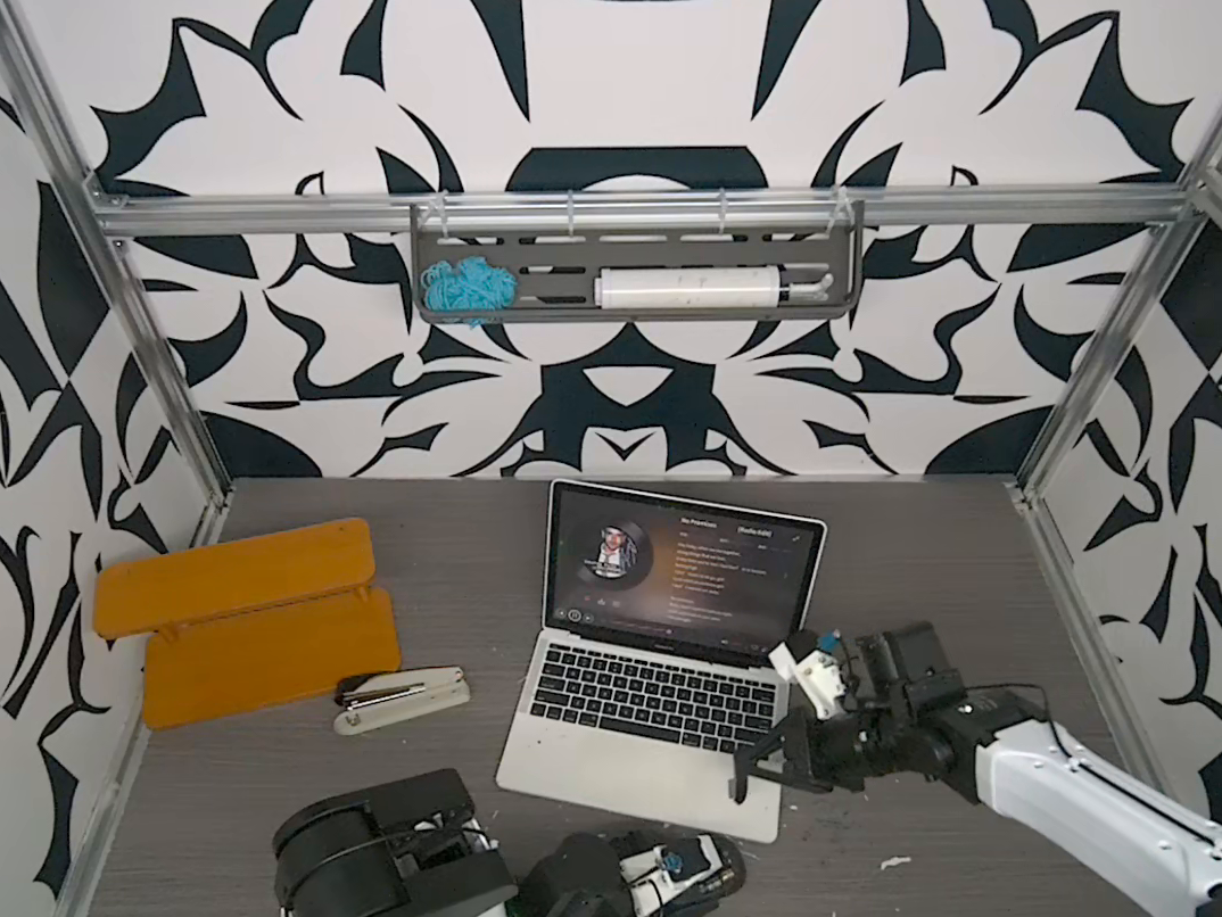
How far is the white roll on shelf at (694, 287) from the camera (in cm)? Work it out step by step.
Real size ≈ 20.5 cm
Edges: (596, 287), (791, 287)
Apparent size = 791 - 596 = 195 px
Focal length ≈ 860 px
Distance from the camera = focal length × real size / apparent size = 860 × 20.5 / 195 = 90.4 cm
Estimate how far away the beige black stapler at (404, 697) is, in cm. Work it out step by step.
Real size ≈ 14.8 cm
Edges: (338, 706), (469, 688)
Apparent size = √((469 - 338)² + (706 - 688)²) = 132 px
Distance from the camera = focal length × real size / apparent size = 860 × 14.8 / 132 = 96.4 cm
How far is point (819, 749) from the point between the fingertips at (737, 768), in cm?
10.2
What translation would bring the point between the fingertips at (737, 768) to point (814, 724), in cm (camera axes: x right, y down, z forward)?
5.4, -5.5, -6.9
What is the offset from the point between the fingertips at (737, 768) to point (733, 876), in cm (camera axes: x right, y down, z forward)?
0.0, 11.2, 2.4
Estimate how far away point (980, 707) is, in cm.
64.5
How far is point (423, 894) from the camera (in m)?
0.502
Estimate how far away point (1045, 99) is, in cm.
86.6
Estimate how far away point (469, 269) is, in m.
0.926
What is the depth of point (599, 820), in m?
0.913
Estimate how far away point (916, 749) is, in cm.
65.0
